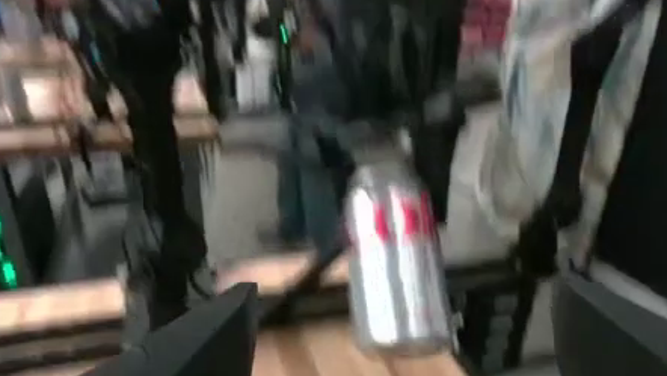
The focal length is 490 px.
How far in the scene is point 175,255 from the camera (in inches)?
23.42

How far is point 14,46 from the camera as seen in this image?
1.813 meters

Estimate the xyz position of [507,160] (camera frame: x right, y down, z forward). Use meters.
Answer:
(0.998, -0.153, 2.796)

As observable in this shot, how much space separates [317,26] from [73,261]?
7.223 ft

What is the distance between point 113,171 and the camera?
8.843 feet

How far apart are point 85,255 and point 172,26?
2035 mm

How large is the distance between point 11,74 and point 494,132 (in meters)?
2.398

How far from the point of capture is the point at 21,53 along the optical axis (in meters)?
1.791

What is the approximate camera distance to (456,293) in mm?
772

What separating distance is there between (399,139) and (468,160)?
363.5 cm

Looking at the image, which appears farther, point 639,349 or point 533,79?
point 533,79

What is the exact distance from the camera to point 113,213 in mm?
2601

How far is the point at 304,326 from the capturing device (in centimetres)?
70.9

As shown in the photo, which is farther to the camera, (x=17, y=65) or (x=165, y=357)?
(x=17, y=65)

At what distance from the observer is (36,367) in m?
0.609

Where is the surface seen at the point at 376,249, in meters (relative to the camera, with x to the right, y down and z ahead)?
(0.030, 0.043, 0.333)

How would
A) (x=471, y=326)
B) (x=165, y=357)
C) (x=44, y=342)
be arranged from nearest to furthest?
(x=165, y=357), (x=44, y=342), (x=471, y=326)

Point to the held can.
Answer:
(393, 252)
